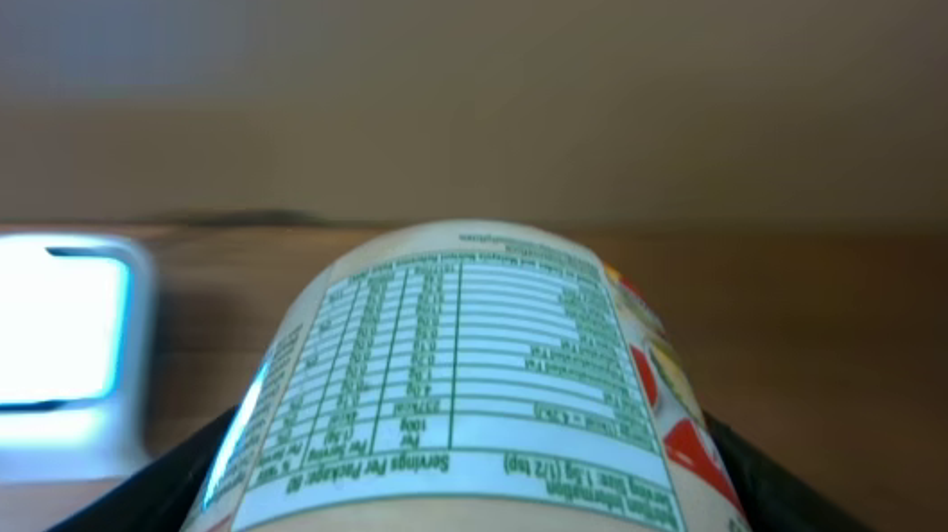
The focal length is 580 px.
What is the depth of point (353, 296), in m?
0.08
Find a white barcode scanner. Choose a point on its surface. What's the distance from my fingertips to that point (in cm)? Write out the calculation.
Where the fingertips would meet: at (468, 435), depth ≈ 9.5 cm
White barcode scanner: at (31, 301), depth ≈ 30.4 cm
Ahead = object depth − fingertip depth = 30.4 − 9.5 = 20.9 cm
Right of the fingertips ≈ -23.1 cm
Down from the fingertips ≈ 0.8 cm
Distance = √(ahead² + right² + down²) = √(20.9² + (-23.1)² + 0.8²) = 31.2 cm
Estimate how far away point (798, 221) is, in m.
0.46
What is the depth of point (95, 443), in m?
0.29
